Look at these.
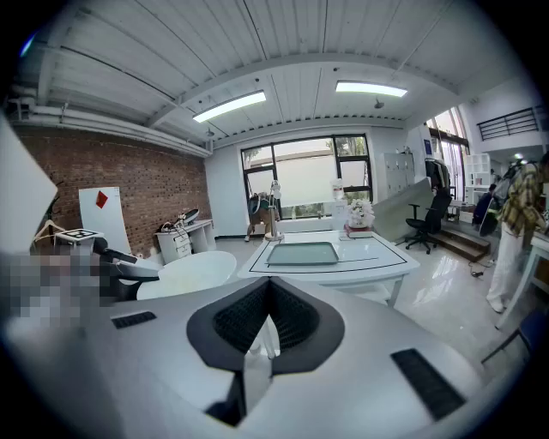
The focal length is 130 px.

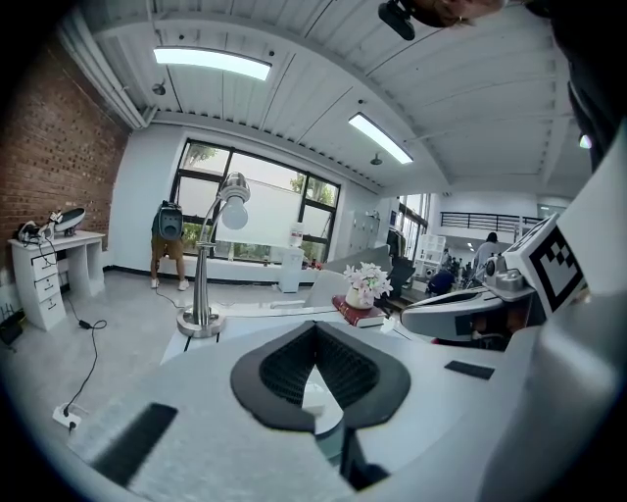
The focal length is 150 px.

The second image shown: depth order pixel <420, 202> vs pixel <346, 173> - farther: Pixel <420, 202>
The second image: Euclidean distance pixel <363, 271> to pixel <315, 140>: 2.81 m
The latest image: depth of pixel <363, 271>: 0.59 m
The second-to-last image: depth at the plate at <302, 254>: 0.66 m
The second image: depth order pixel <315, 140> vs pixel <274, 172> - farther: Pixel <274, 172>
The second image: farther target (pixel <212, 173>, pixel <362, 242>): Pixel <362, 242>
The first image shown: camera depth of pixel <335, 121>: 2.58 m
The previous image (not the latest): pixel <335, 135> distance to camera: 2.99 m
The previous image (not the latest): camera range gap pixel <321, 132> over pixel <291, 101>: 0.86 m
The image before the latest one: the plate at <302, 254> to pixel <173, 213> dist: 2.98 m
